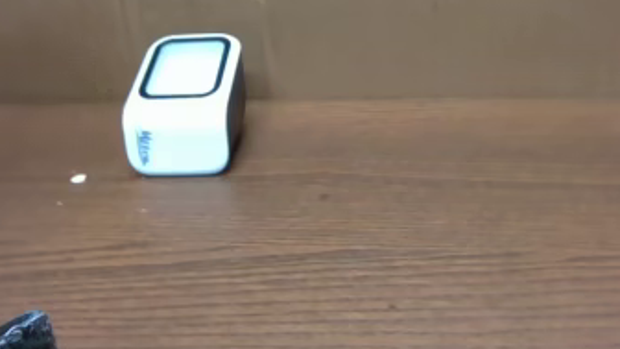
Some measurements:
**I want to know how far the point at (329,50) is from the camera. Give it in cm. Reply in plain English.**
The point at (329,50) is at a depth of 61.8 centimetres.

**How much farther from the viewer is the point at (405,54) than the point at (469,209) (cm)? Reply in plain English.**
How much farther the point at (405,54) is than the point at (469,209) from the camera: 16.4 centimetres.

**Of the two, the point at (506,263) and the point at (375,111), which is closest to the camera? Reply in plain English.**
Comparing the point at (506,263) and the point at (375,111), the smaller distance from the camera belongs to the point at (506,263).

**Estimate the true distance between the point at (329,50) and the point at (506,263). Give it in cm. Reply in plain English.**
In the real scene, the point at (329,50) and the point at (506,263) are separated by 31.6 centimetres, point to point.

